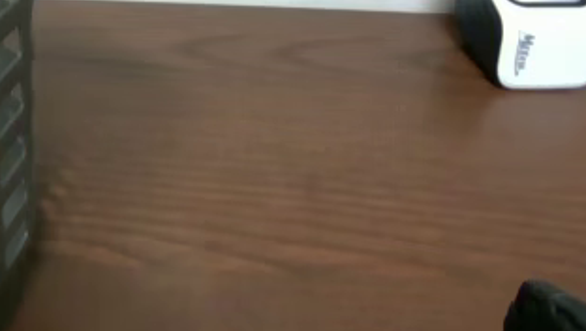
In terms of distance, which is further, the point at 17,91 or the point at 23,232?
the point at 23,232

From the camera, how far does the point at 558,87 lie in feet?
1.692

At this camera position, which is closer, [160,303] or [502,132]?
[160,303]

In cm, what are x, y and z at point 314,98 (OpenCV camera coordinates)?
(1.5, -5.2, 47.2)

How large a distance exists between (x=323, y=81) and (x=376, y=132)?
7.4 centimetres

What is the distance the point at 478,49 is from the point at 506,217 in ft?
0.654

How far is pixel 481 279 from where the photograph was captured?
1.124 feet

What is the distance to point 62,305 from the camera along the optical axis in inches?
11.57

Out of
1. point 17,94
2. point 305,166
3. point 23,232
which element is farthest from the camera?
point 305,166

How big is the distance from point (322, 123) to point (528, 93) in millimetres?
181

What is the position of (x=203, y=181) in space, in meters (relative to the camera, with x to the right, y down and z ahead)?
(-0.056, 0.010, 0.380)

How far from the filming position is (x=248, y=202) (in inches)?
14.53

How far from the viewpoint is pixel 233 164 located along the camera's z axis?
15.64 inches

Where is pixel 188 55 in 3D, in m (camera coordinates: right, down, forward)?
(-0.089, -0.093, 0.505)

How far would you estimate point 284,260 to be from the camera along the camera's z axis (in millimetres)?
337

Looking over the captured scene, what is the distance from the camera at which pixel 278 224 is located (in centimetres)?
35.7

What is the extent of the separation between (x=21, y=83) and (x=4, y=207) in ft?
0.193

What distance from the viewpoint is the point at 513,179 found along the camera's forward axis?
41.5cm

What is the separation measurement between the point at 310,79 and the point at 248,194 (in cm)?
15.1

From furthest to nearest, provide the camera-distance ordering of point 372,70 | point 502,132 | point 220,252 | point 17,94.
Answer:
1. point 372,70
2. point 502,132
3. point 220,252
4. point 17,94

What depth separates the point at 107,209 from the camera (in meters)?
0.350

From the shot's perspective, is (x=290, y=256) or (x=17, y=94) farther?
(x=290, y=256)

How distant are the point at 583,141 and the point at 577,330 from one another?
41.6 centimetres
